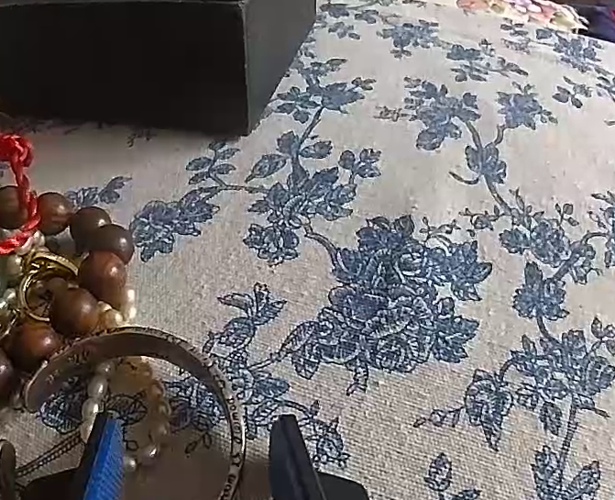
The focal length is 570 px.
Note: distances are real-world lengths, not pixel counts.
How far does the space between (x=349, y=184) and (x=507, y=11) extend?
1.210m

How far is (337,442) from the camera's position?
0.129 m

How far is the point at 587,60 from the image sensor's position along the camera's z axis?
12.06 inches

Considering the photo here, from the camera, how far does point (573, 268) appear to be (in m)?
0.176

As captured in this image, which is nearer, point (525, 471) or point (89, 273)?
point (525, 471)

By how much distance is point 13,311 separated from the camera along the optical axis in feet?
0.466

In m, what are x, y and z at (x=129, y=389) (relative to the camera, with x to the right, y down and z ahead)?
(-0.045, 0.035, 0.135)

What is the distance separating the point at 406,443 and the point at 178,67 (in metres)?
0.150

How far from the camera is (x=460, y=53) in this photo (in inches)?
11.36

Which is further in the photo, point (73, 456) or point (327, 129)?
point (327, 129)

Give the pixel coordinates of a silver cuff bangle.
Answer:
[199, 398]

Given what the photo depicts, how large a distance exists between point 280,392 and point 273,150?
4.14 inches

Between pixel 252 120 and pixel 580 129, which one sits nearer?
pixel 252 120

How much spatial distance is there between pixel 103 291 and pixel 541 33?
12.52 inches

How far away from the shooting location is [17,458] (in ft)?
0.389

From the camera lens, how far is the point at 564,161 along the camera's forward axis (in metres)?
0.220

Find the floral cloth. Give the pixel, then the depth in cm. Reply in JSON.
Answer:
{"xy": [519, 316], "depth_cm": 16.0}

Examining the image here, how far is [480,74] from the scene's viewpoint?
0.889 ft

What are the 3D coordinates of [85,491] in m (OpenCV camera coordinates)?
(-0.034, 0.038, 0.078)
